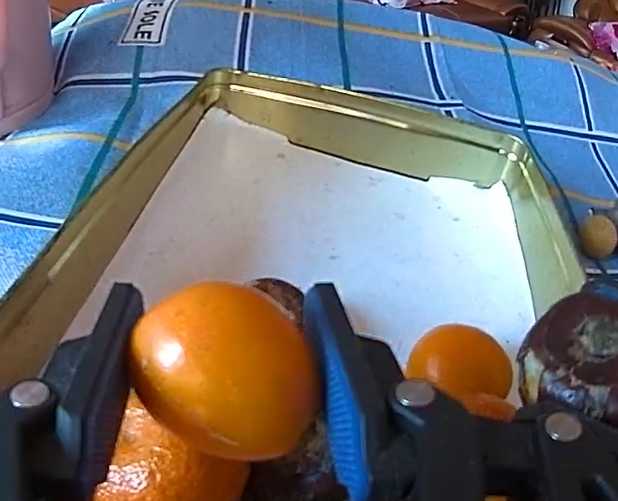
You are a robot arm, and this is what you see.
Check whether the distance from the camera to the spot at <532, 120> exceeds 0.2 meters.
yes
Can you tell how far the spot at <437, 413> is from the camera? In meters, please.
0.080
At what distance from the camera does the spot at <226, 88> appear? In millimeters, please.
286
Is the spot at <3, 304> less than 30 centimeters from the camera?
yes
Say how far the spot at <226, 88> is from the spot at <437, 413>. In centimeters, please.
25.0
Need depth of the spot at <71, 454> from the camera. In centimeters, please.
6.9
